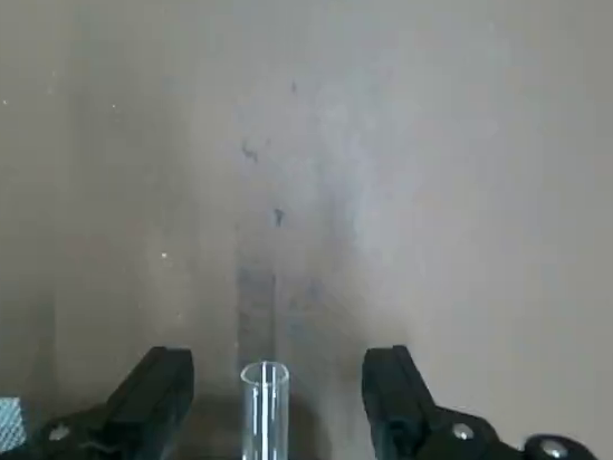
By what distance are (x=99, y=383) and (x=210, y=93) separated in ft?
0.489

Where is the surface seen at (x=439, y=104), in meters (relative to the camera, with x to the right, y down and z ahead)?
(0.065, -0.062, 0.211)

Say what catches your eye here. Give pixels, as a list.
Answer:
- clear tube [262, 421]

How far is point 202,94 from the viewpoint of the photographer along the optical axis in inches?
8.28

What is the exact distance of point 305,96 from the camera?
0.211 meters

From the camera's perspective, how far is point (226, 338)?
8.11 inches

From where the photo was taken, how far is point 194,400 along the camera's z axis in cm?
20.5

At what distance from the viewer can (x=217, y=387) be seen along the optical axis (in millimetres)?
205

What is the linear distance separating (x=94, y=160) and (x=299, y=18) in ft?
0.403

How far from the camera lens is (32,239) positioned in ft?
0.680

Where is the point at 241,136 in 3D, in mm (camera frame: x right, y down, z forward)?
(-31, -45, 210)

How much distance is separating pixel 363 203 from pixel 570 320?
0.376 feet

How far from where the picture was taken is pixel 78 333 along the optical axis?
206 mm

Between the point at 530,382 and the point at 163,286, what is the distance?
182mm

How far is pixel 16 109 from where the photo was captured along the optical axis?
210 mm
